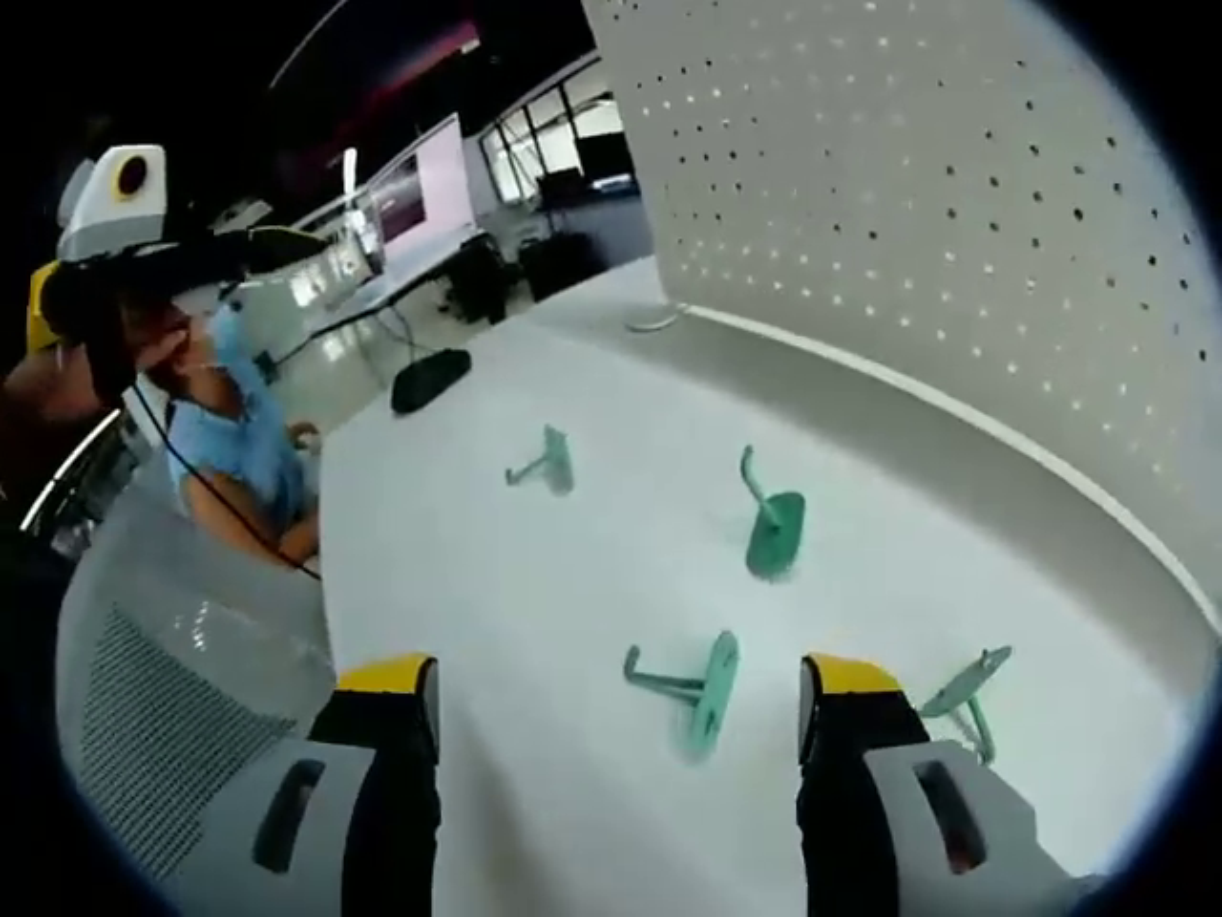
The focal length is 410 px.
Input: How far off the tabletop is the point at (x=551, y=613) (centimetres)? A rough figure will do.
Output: Its height is 0 cm.
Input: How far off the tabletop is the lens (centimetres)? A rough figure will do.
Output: The camera is at 15 cm.
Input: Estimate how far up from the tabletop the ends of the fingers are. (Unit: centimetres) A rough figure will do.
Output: The tips are 3 cm up.
